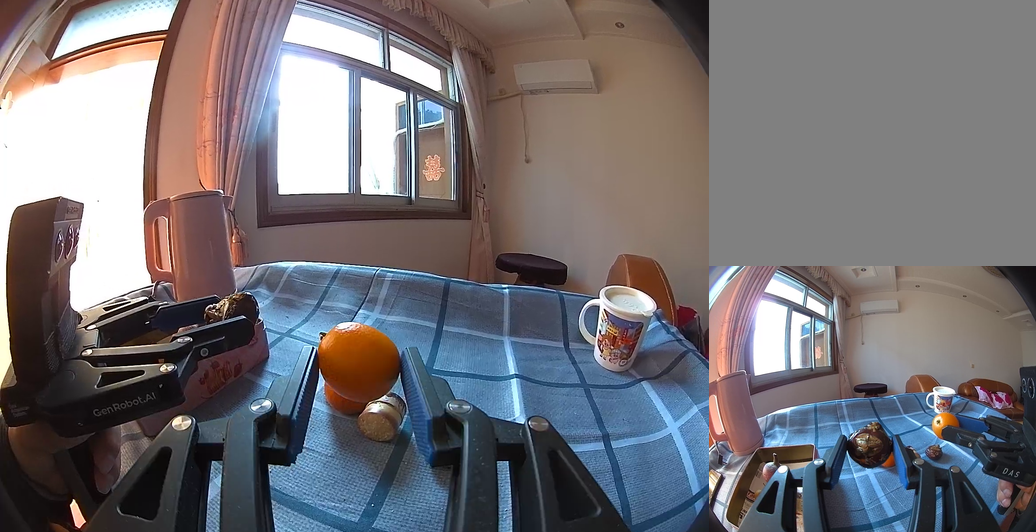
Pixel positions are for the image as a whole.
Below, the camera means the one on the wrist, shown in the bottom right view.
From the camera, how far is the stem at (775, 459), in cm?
15.6cm
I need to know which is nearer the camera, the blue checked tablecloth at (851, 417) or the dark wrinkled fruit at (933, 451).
The dark wrinkled fruit
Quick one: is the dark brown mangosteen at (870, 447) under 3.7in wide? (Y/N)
Y
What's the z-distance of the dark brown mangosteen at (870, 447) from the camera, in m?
0.103m
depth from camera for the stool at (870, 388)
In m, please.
2.090m
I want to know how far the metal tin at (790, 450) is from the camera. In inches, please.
8.2in
